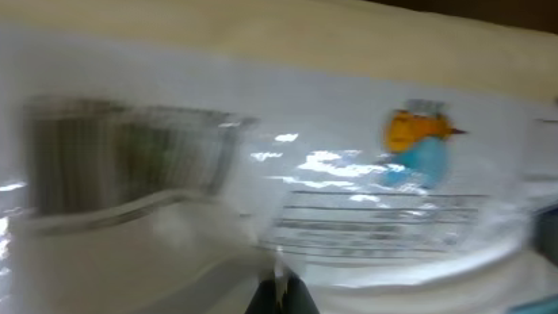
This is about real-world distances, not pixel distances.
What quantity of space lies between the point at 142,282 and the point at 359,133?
0.057 metres

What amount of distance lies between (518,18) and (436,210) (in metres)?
0.061

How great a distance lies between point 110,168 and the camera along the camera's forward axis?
0.290 ft

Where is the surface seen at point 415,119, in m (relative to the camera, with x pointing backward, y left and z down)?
(-0.096, -0.030, -0.008)

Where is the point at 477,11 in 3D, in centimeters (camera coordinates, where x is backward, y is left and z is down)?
(-11.4, -5.3, -3.9)

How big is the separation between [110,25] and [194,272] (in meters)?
0.055

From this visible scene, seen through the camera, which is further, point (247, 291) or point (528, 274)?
point (528, 274)

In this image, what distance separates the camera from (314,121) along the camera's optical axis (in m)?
0.091

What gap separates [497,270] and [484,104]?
5.0 cm

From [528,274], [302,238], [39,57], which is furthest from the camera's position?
[528,274]

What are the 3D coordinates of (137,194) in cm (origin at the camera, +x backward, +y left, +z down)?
(-9.1, 2.9, 0.8)

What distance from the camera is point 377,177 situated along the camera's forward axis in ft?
0.319

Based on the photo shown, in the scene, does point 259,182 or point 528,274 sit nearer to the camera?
point 259,182

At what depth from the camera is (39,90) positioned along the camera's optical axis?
3.17 inches

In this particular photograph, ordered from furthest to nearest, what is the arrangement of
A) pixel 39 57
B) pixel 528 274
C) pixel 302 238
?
pixel 528 274
pixel 302 238
pixel 39 57

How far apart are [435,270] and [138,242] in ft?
0.244

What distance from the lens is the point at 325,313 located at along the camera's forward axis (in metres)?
0.106

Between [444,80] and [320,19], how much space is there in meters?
0.032

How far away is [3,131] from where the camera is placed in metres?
0.081

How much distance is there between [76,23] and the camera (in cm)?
7.7

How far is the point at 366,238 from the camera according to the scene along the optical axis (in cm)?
10.4

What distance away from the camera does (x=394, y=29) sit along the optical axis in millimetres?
95
